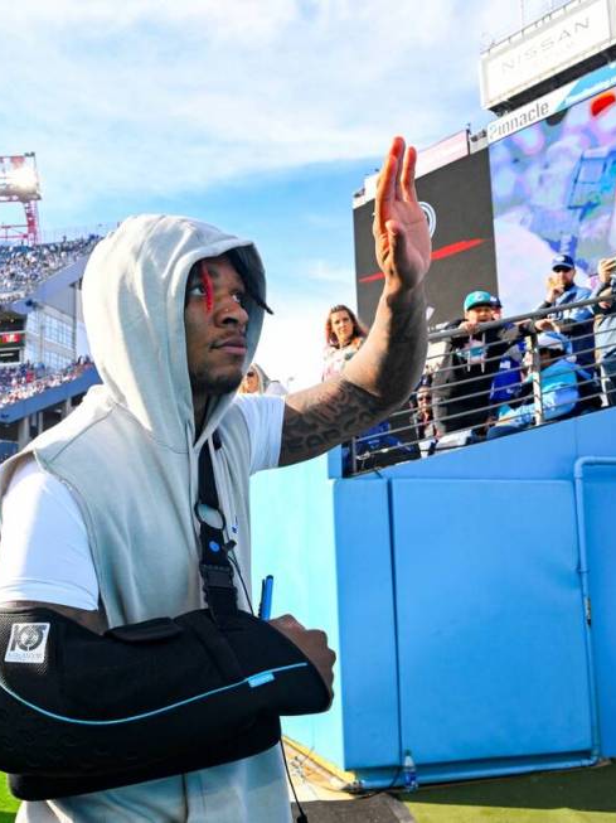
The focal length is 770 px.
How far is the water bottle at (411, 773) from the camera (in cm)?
503.9
